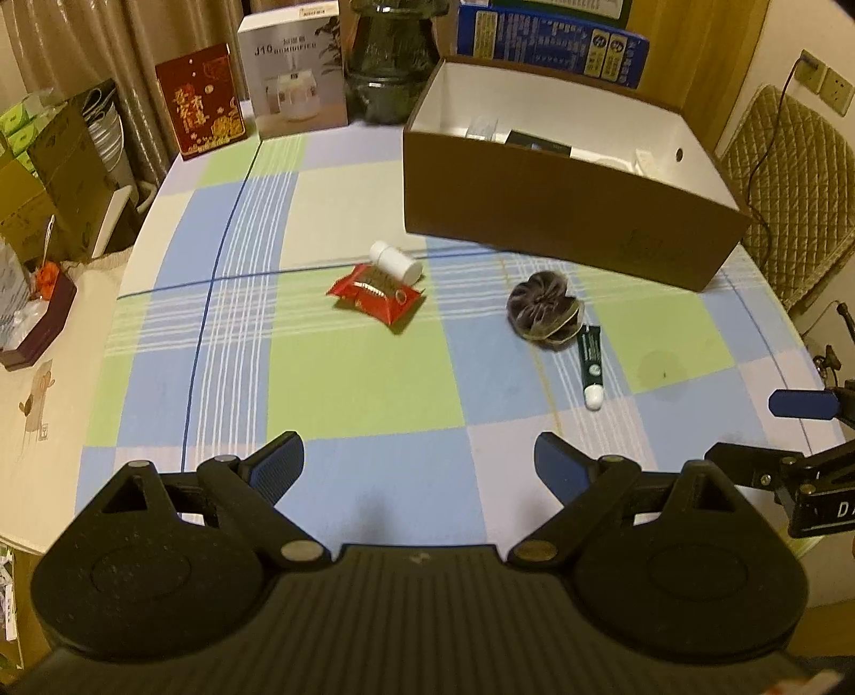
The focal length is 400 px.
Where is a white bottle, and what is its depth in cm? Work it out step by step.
Location: (395, 261)
Opposite edges: (369, 250), (420, 277)
Apparent span = sqrt((420 - 369)^2 + (277 - 250)^2) = 58 px
Real span ≈ 5.3 cm
Distance from the camera = focal length * real span / apparent span = 400 * 5.3 / 58 = 36.6 cm
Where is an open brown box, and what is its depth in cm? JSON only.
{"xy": [561, 213], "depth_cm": 33.0}
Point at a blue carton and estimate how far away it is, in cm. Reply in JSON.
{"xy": [556, 42], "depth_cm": 40.7}
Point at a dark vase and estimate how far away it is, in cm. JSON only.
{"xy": [389, 58], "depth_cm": 42.0}
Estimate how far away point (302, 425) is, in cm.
28.2
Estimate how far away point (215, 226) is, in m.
0.400
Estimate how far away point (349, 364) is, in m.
0.312
